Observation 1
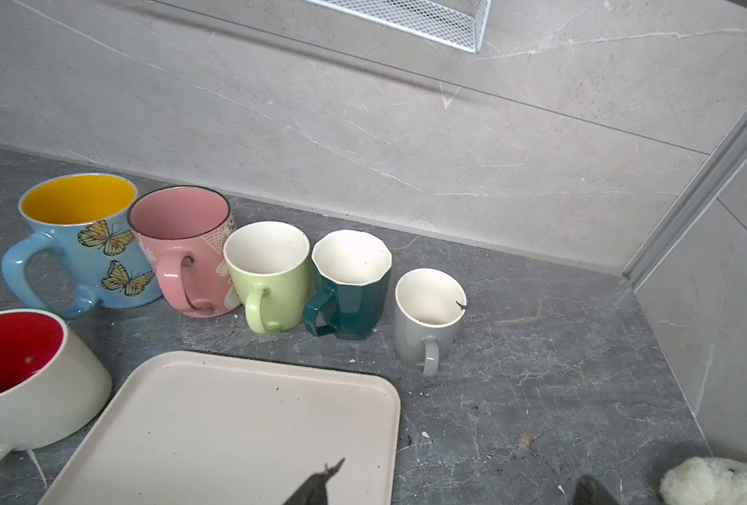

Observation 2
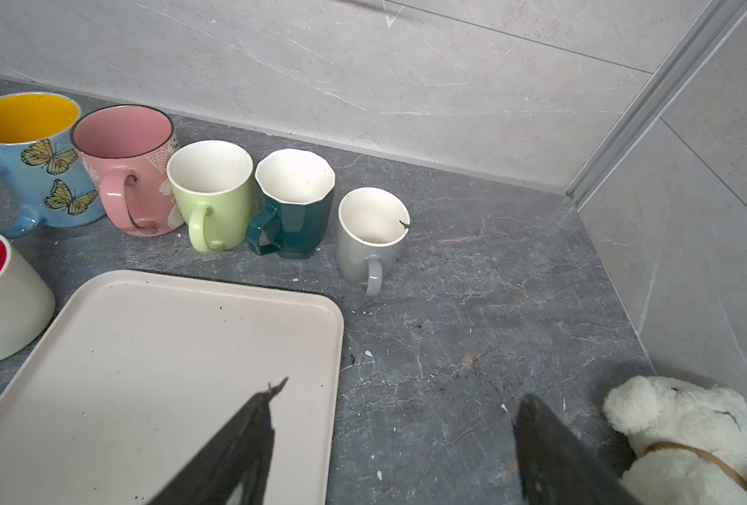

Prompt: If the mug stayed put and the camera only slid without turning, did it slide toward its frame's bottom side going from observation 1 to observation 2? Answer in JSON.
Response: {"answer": "yes"}

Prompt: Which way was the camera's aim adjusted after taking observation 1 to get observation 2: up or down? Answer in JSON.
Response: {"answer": "down"}

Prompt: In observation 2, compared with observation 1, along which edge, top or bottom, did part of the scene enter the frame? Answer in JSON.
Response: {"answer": "bottom"}

